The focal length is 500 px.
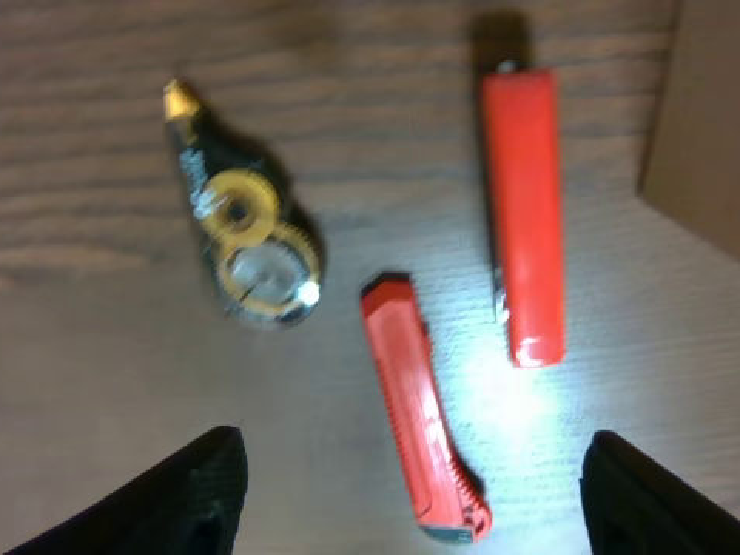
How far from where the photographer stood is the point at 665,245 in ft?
0.649

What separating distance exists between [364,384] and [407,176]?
99mm

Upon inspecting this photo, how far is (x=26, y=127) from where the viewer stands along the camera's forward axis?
19.7 centimetres

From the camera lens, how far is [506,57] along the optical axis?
0.572 ft

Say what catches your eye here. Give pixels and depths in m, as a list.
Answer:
- red cutter (524,218): 0.161 m
- small yellow-and-black tape dispenser (247,255): 0.199 m

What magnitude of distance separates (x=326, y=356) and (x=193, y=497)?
15.2 centimetres

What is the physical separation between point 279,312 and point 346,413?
0.217 ft

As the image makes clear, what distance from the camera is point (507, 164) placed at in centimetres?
15.8

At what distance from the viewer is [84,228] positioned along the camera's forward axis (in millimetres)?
212

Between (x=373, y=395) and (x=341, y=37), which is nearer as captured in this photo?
(x=341, y=37)

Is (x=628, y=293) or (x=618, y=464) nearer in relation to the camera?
(x=618, y=464)

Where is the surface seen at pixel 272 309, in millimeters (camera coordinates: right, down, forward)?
(-39, 13, 208)

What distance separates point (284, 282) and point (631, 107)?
148 mm

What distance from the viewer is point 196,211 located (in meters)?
0.191

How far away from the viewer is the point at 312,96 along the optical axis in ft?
0.606

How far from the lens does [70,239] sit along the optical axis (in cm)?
21.4

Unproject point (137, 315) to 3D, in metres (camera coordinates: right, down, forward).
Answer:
(-0.101, 0.017, 0.227)
